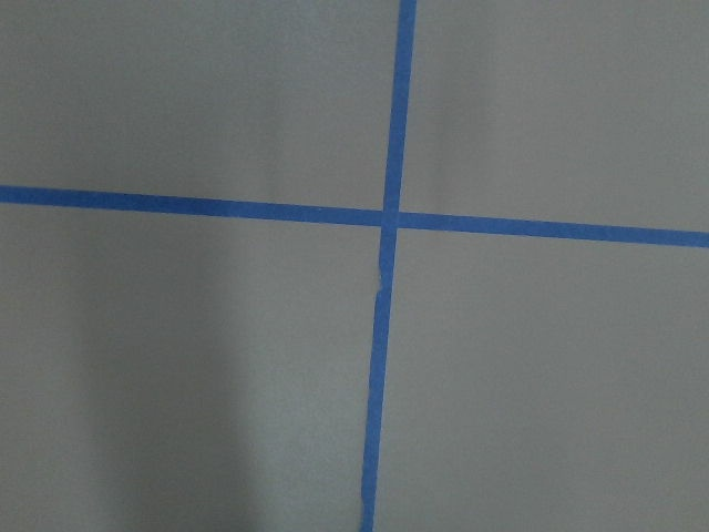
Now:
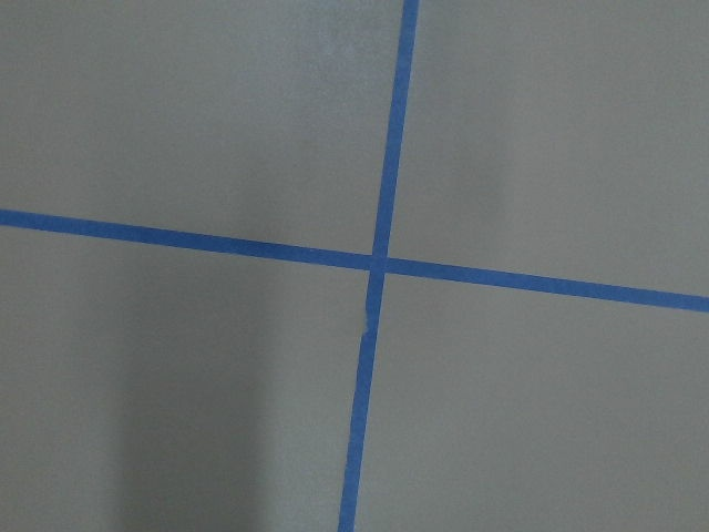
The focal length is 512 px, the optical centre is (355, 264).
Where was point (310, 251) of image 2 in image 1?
[318, 209]
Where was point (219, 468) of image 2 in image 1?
[242, 430]
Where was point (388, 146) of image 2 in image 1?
[395, 91]
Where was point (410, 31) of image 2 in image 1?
out of view
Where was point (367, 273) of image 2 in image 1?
[378, 229]
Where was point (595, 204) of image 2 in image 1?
[614, 143]
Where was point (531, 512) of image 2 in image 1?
[547, 451]
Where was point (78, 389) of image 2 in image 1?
[91, 365]
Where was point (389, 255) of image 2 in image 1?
[401, 210]
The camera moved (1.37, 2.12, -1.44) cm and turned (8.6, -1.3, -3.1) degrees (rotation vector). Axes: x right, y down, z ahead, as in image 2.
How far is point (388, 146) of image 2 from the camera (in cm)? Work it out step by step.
In image 1: (395, 91)
Lens distortion: small
Corrected for the turn = (395, 91) rotated by (-8.6, 1.3, 3.1) degrees = (412, 175)
Parallax in y = 175 - 146 = 29 px
Pixels from centre = 175 - 264 = -89 px
Depth = (focal length × move down - pixels from centre × move ahead) / parallax = (512 × 2.12 - (-89) × (-1.44)) / 29 = (1085.44 - 128.16) / 29 = 957.28 / 29 = 33.0 cm
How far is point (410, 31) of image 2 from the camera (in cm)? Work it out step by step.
In image 1: out of view, so can't triangulate
Depth ≈ 33.4 cm
